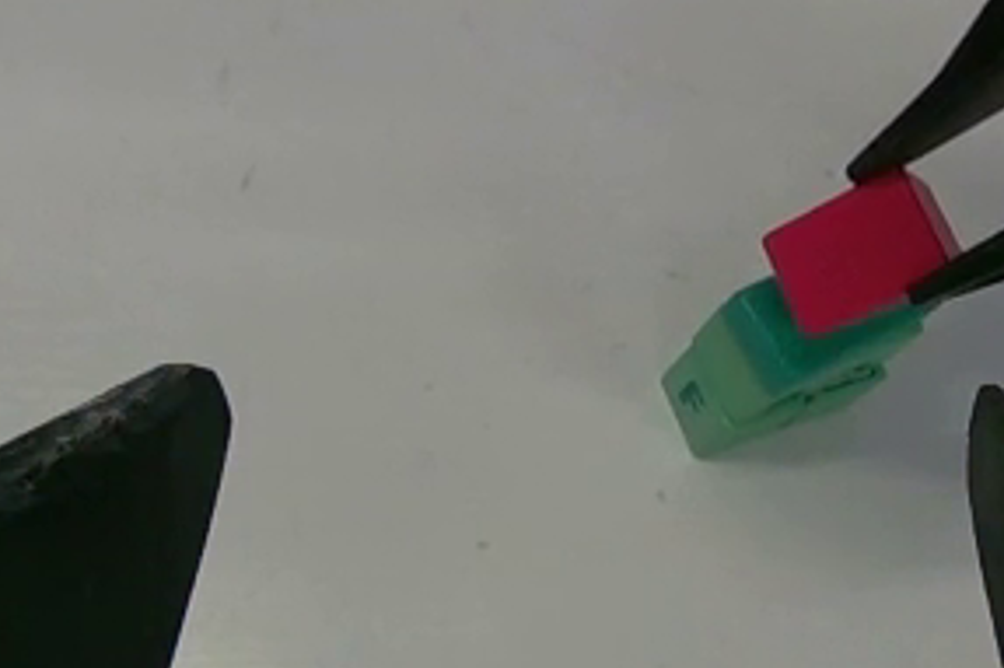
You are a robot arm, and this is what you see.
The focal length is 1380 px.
How long do you think the red block located at (848, 257) is (mm)? Tell me briefly.

Maybe 44 mm.

Find the true width of the red block located at (848, 257). In mm, please. Tell me briefly.

The red block located at (848, 257): about 30 mm.

Report the point-to-point distance between the small light green notched block located at (750, 379) and the red block located at (848, 257). In mm, please. Tell me briefly.

58 mm or so.

